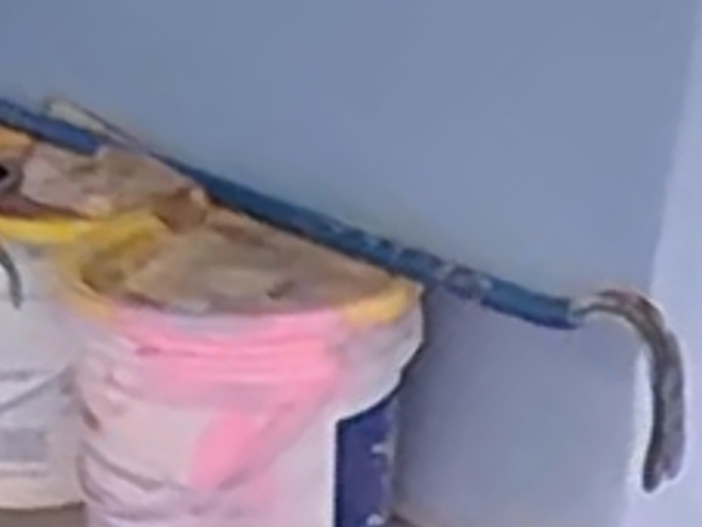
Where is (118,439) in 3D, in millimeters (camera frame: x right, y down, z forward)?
(-126, 95, 1015)

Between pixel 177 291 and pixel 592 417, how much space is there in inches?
9.67

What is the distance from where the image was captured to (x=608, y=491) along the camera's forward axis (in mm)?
1070

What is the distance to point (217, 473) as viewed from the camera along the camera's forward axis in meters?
0.991

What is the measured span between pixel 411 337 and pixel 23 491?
289mm

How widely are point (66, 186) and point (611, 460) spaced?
1.296ft

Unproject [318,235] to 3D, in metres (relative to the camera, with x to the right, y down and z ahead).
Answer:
(-0.019, -0.016, 1.081)

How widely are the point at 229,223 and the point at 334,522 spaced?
19.5 cm

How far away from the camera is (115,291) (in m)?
1.036

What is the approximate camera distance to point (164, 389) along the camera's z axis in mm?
966

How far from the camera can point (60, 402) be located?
1.131m

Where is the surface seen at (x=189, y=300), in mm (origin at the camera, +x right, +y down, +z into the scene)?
(-88, 20, 1027)

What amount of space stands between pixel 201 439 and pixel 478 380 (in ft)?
0.551

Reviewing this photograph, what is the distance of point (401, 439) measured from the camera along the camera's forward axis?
1.068m

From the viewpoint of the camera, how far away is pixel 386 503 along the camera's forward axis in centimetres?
108.1

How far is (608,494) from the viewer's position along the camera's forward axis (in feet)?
3.508

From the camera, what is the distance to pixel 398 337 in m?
1.019
